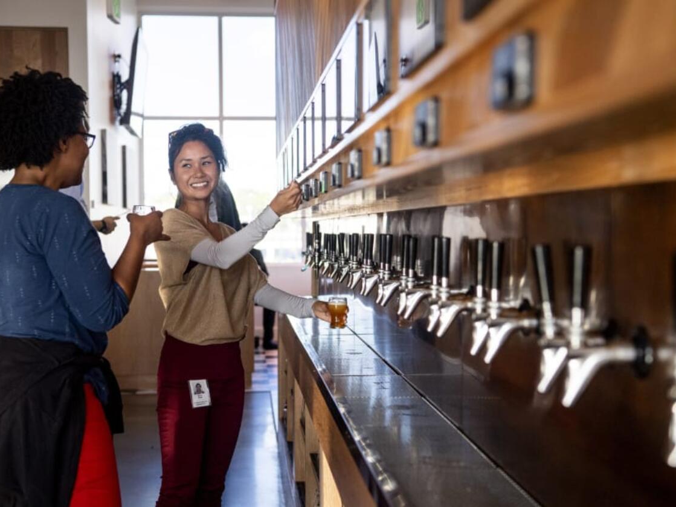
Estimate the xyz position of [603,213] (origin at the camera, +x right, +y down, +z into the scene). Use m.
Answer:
(0.44, -0.07, 1.38)

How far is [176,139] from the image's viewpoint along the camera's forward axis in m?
3.27

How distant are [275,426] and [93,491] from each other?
11.8 feet

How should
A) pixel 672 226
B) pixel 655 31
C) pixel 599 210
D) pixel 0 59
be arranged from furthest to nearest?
pixel 0 59
pixel 599 210
pixel 672 226
pixel 655 31

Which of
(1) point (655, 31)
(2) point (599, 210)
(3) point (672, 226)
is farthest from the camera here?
(2) point (599, 210)

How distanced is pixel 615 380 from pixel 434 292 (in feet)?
1.81

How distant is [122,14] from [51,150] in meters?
7.00

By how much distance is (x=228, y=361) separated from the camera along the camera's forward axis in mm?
3087

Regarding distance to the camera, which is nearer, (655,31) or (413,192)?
(655,31)

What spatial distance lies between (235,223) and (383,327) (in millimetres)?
2934

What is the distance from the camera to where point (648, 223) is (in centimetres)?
125

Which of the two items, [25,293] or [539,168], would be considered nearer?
[539,168]

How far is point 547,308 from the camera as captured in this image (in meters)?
1.25

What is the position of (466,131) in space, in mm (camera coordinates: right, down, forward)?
(178, -169, 1163)

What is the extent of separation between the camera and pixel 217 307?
307cm

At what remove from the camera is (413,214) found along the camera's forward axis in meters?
2.65

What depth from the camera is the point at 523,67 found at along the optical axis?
930 millimetres

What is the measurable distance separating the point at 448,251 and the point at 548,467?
0.49 m

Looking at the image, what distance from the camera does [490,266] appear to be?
64.1 inches

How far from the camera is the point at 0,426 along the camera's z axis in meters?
2.16

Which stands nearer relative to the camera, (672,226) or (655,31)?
(655,31)

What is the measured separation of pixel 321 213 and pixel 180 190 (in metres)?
1.23

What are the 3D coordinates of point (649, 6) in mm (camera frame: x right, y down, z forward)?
(263, -209, 710)
